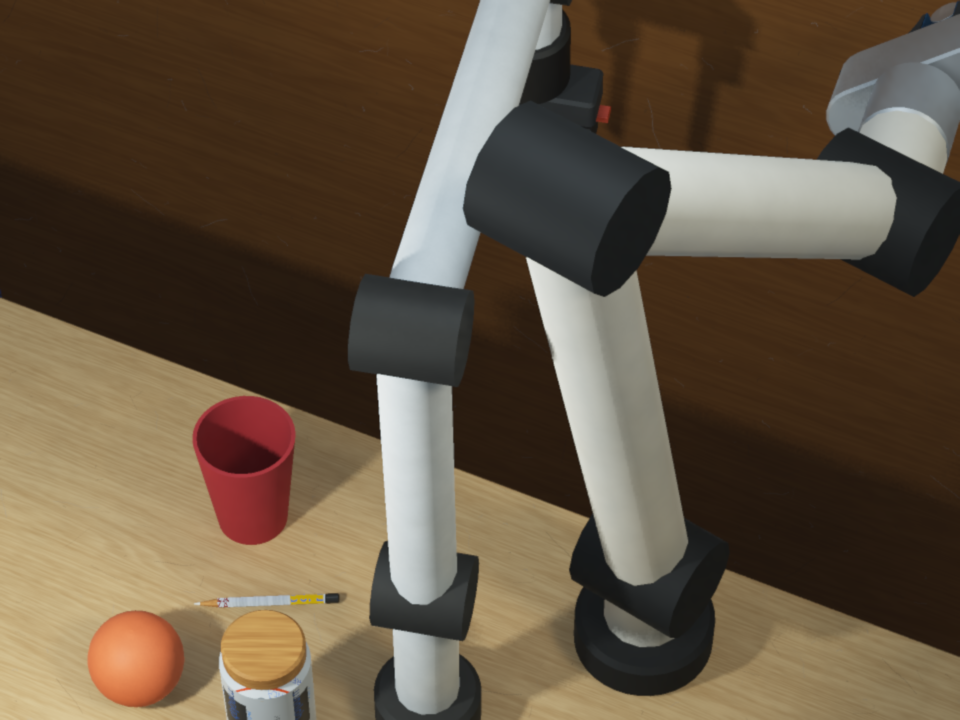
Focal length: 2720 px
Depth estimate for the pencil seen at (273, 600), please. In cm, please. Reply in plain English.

It's about 195 cm away.

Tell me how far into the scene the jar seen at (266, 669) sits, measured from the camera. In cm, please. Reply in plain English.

I'd say 179 cm.

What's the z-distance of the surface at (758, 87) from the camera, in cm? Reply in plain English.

Its depth is about 205 cm.

